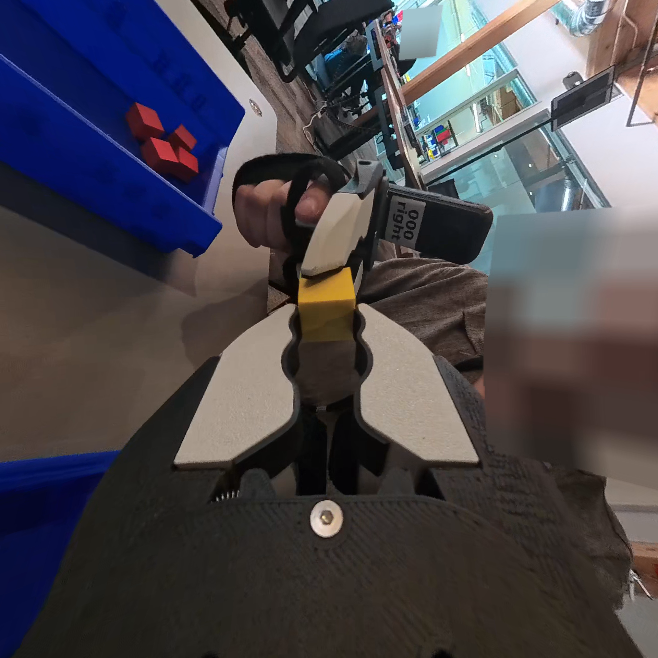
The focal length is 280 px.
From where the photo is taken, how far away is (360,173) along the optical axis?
0.159m

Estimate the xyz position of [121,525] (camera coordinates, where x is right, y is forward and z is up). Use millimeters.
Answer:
(-39, 52, -37)

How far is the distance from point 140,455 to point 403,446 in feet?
0.201

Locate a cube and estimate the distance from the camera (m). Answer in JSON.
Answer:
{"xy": [326, 313], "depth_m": 0.121}

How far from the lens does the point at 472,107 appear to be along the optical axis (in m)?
4.366

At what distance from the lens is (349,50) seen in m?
3.603

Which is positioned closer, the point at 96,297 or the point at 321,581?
the point at 321,581

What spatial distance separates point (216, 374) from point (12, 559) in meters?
0.232

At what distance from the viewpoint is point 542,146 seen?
155.08 inches

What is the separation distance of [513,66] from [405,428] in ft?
20.248

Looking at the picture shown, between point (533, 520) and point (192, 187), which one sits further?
point (192, 187)

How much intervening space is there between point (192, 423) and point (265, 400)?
1.9 centimetres

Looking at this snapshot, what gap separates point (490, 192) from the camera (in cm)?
428.8

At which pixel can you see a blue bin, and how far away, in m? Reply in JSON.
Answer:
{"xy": [89, 178], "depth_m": 0.235}

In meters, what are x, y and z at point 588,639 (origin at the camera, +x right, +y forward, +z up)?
(0.035, 0.038, -0.042)

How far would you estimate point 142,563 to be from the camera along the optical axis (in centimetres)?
4.4

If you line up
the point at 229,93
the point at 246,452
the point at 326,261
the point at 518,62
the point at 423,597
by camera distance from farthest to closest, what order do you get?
the point at 518,62 → the point at 229,93 → the point at 326,261 → the point at 246,452 → the point at 423,597

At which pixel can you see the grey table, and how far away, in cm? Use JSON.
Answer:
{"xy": [89, 338], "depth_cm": 24.3}

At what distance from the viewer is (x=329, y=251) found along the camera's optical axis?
12.6 cm

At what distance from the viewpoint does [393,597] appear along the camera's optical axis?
0.041 m
